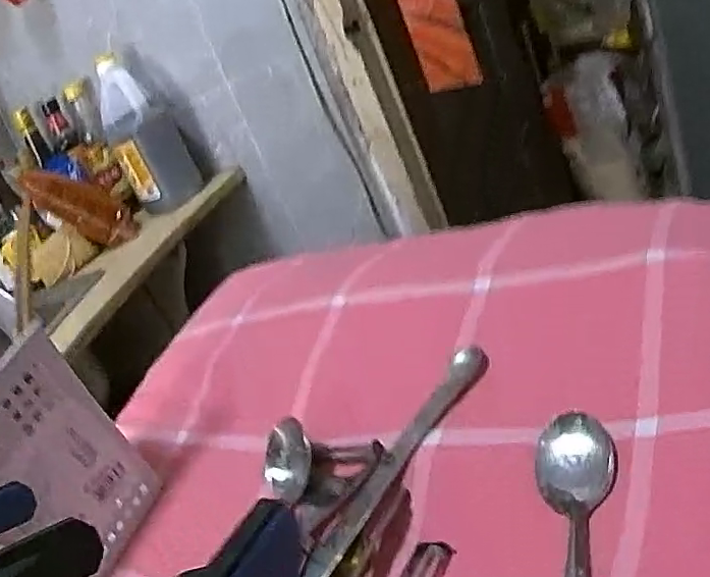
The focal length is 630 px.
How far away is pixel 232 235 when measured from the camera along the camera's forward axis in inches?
39.64

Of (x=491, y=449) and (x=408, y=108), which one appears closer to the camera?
(x=491, y=449)

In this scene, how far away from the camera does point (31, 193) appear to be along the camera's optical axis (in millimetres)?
785

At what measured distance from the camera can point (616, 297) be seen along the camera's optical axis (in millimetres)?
291

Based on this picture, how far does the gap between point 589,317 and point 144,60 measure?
81.0 cm

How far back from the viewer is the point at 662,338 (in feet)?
0.840

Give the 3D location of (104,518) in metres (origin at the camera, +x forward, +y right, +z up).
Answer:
(0.343, -0.160, -0.131)

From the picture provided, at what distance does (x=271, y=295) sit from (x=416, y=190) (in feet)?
1.358

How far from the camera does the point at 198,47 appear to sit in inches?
32.25

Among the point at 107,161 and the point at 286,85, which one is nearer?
the point at 286,85

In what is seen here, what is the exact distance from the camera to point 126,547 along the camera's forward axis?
1.146 ft

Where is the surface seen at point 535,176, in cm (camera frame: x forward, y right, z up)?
(156.5, 45.8, 29.4)

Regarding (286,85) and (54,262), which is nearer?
(286,85)

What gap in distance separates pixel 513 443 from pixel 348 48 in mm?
617

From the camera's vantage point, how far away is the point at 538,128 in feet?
5.040

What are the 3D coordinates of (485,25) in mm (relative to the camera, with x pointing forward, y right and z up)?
(1400, 281, 636)

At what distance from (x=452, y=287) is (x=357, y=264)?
4.06 inches

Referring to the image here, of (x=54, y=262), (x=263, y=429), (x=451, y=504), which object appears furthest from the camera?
(x=54, y=262)

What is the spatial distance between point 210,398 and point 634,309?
0.934ft

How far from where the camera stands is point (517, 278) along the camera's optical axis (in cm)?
34.5

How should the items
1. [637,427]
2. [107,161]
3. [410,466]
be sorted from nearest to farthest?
[637,427], [410,466], [107,161]

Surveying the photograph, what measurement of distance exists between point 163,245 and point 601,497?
2.233 ft

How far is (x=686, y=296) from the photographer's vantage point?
0.265m
